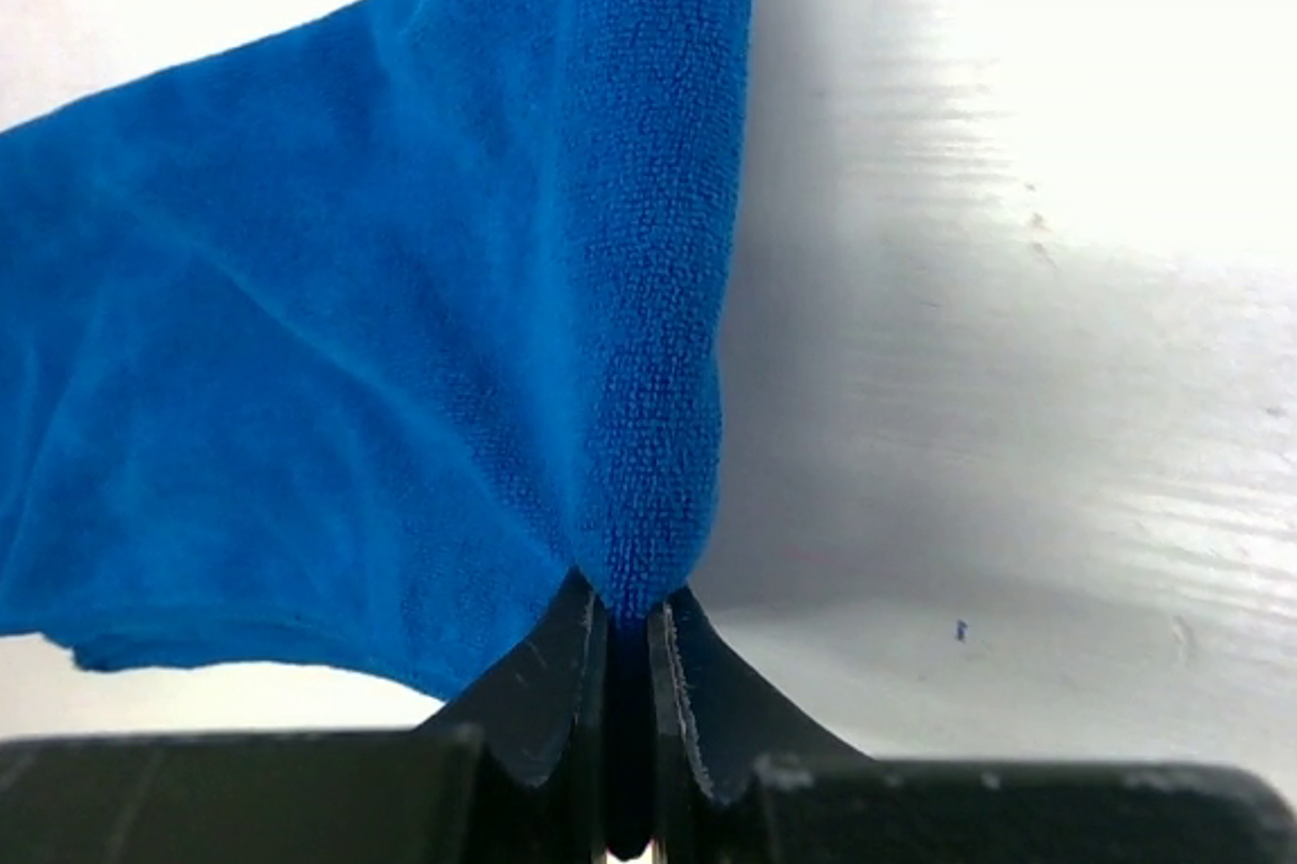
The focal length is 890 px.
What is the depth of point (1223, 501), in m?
0.149
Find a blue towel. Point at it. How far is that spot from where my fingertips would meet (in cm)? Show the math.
Where the fingertips would meet: at (630, 583), depth ≈ 14.9 cm
Blue towel: at (350, 325), depth ≈ 19.5 cm
Forward = object depth - fingertip depth = 19.5 - 14.9 = 4.6 cm
Right of the fingertips ≈ -6.2 cm
Down from the fingertips ≈ -5.1 cm
Distance = √(forward² + right² + down²) = √(4.6² + (-6.2)² + (-5.1)²) = 9.3 cm
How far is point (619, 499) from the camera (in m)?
0.123
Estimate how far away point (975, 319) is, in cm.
15.9
